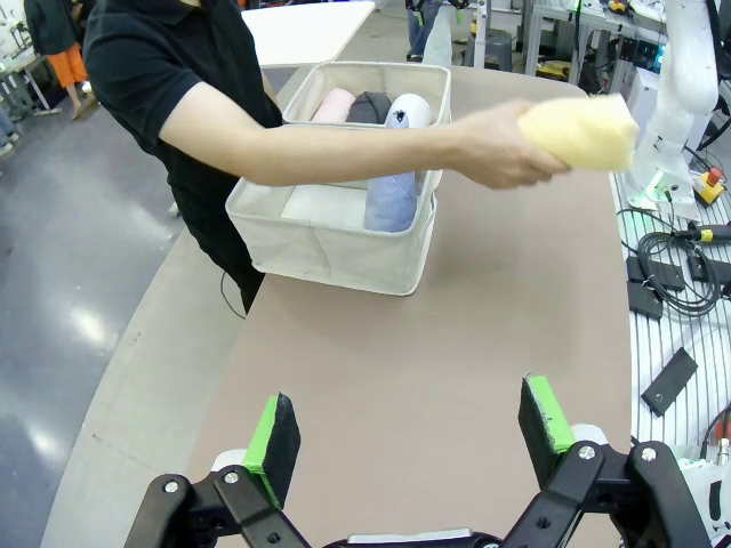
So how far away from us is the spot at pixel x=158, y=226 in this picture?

Roughly 204.8 centimetres from the viewpoint.

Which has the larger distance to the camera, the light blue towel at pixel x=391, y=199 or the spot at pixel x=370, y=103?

The spot at pixel x=370, y=103 is more distant.

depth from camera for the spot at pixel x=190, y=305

Somewhere near 173.6 centimetres.

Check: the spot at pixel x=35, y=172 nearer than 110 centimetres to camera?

No

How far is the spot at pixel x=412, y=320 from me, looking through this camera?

About 60.2 centimetres.

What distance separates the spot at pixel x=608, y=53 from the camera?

The spot at pixel x=608, y=53 sits about 201.2 centimetres away.

